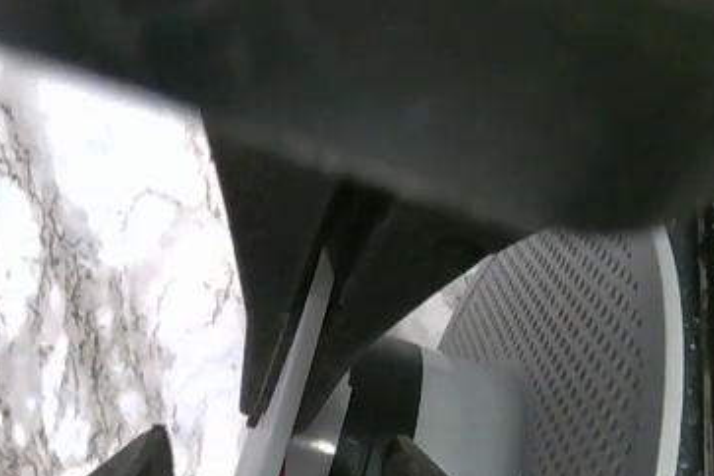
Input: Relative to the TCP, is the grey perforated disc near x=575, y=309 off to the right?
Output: Yes.
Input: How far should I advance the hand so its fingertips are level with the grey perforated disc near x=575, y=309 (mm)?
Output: 40 millimeters.
